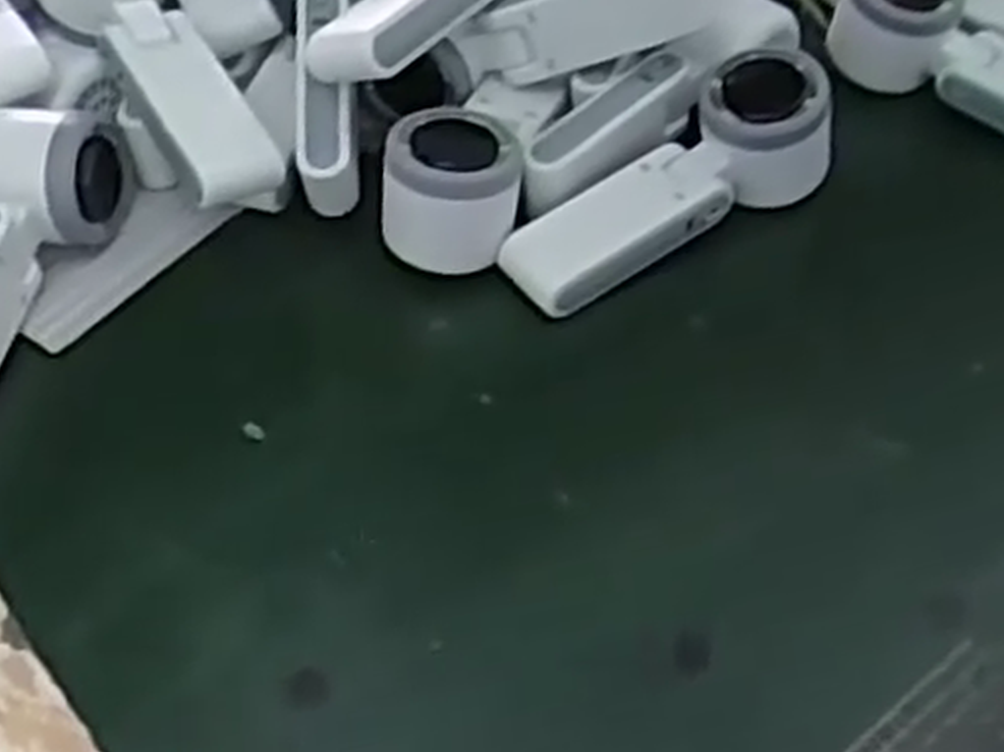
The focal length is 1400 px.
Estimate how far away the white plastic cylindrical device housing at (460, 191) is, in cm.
61.2
